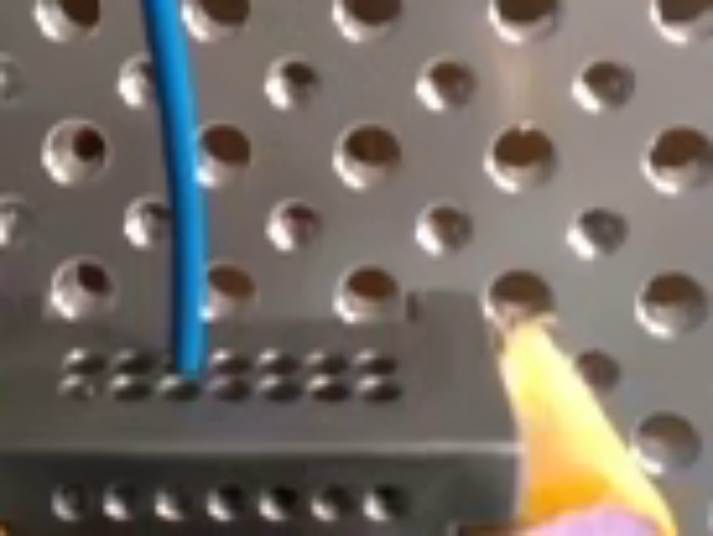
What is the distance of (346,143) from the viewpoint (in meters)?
0.21

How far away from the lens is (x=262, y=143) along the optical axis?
21.1 centimetres

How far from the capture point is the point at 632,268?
0.21m

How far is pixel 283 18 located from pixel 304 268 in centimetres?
3.5

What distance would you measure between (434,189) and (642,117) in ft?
0.09

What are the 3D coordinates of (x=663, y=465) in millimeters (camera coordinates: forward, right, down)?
(226, 42, 27)

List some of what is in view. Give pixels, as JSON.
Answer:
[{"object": "black connector", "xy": [226, 424]}]

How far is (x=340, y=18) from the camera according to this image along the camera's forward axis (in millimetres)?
205

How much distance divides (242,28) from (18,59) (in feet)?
0.10

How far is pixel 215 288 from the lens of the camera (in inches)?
8.73

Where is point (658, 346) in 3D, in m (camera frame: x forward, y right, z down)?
(0.218, 0.040, 0.010)

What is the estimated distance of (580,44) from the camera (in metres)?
0.20

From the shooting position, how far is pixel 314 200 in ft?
0.70

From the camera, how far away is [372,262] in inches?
8.49
